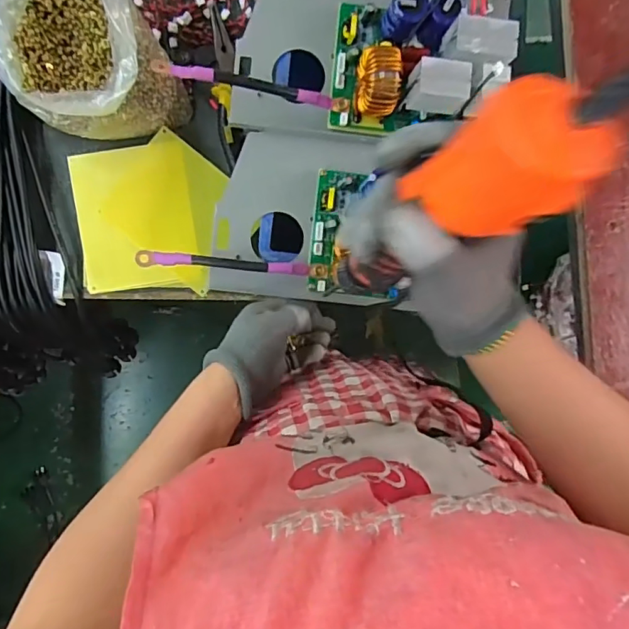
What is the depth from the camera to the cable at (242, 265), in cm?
50.4
